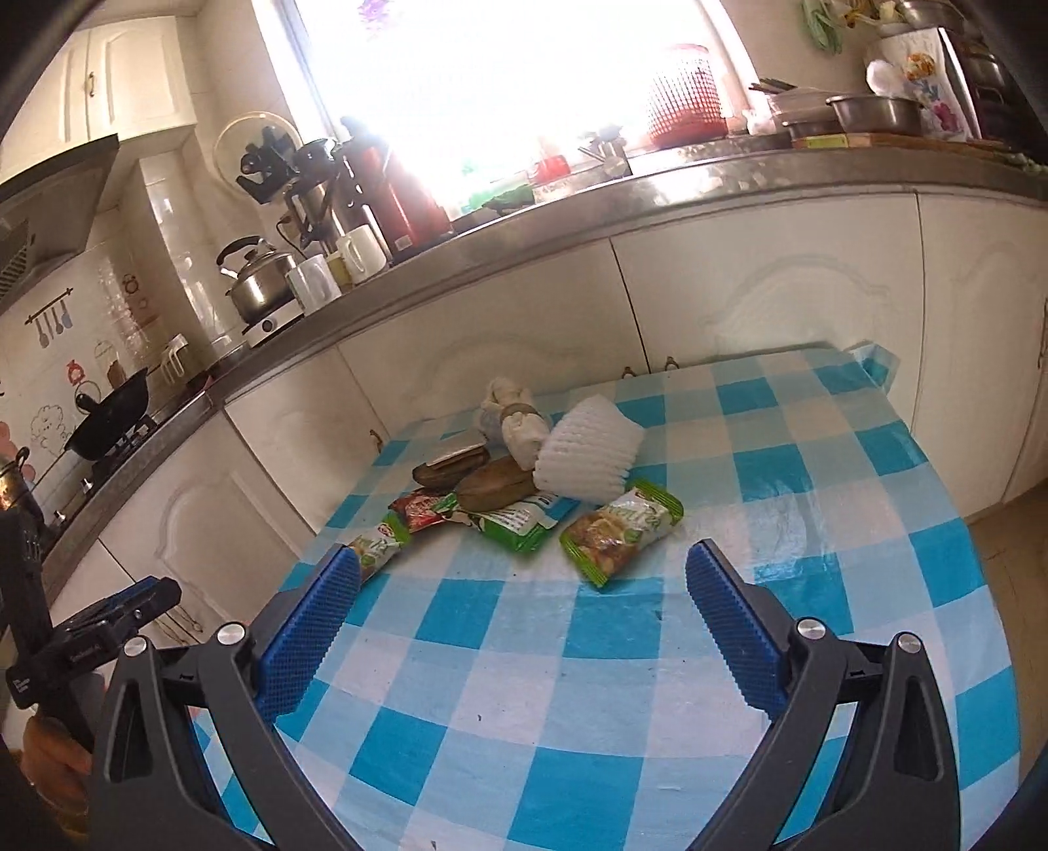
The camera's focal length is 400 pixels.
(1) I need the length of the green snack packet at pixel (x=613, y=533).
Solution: 0.079 metres
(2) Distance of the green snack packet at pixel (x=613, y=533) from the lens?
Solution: 0.255 metres
